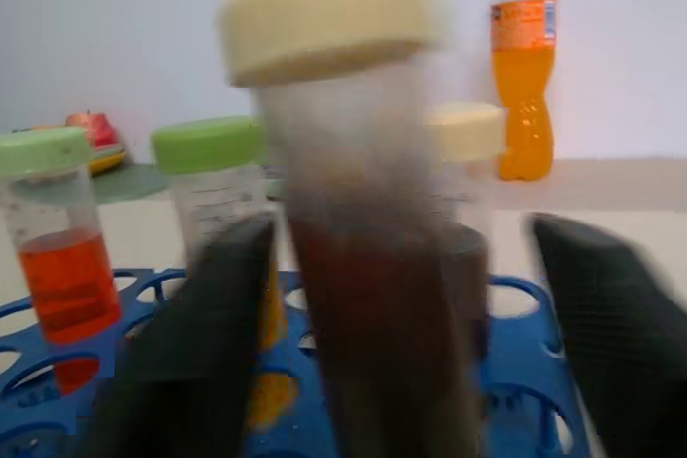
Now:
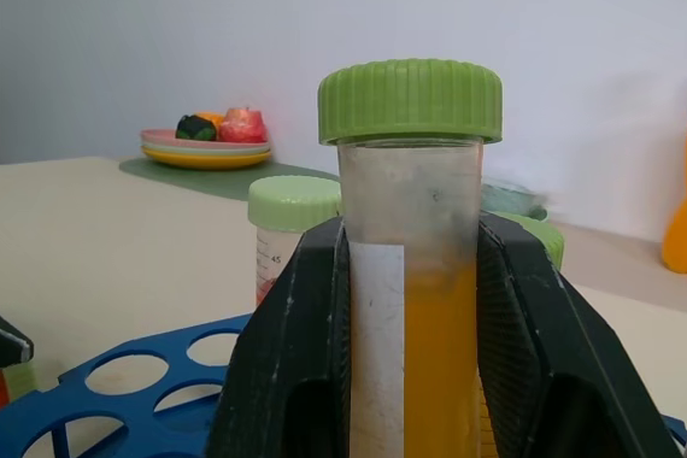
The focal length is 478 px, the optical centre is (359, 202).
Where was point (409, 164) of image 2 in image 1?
moved
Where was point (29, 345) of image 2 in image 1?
out of view
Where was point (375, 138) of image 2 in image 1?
moved
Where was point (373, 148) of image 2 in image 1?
moved
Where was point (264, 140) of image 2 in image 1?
[114, 141]
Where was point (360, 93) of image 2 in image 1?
moved
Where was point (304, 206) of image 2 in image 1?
[18, 146]
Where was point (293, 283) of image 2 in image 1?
on the gripper
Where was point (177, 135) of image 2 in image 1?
hidden
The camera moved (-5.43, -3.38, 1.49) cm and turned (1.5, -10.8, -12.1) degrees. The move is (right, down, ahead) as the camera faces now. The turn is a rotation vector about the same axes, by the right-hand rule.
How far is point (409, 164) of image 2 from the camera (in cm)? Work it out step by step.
Same point in image 1: it moved, so can't triangulate
Estimated depth ≈ 7.8 cm
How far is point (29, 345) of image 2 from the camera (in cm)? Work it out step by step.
Same point in image 1: out of view, so can't triangulate
Estimated depth ≈ 14.3 cm
